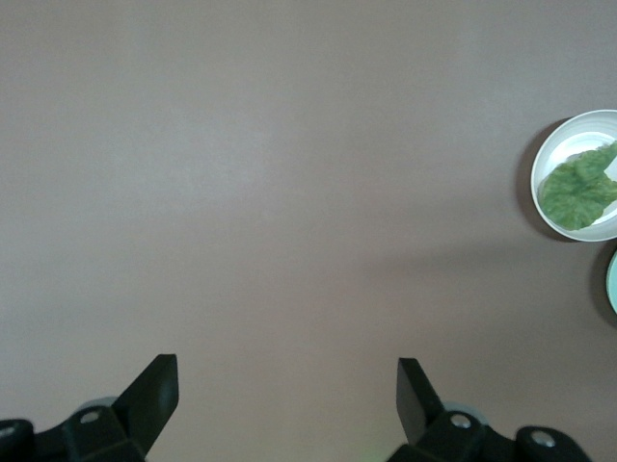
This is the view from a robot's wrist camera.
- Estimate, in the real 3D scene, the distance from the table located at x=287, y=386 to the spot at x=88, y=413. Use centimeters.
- It comes to 60.0 centimeters.
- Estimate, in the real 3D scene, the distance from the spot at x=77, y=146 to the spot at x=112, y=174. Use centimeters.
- It comes to 7.3 centimeters.
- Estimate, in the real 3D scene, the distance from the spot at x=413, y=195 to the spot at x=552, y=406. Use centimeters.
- It comes to 44.6 centimeters.
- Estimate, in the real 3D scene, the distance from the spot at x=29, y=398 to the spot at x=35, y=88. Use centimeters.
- It comes to 55.7 centimeters.
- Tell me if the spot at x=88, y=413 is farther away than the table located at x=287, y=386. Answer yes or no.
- no
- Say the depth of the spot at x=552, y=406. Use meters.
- About 0.644 meters from the camera.
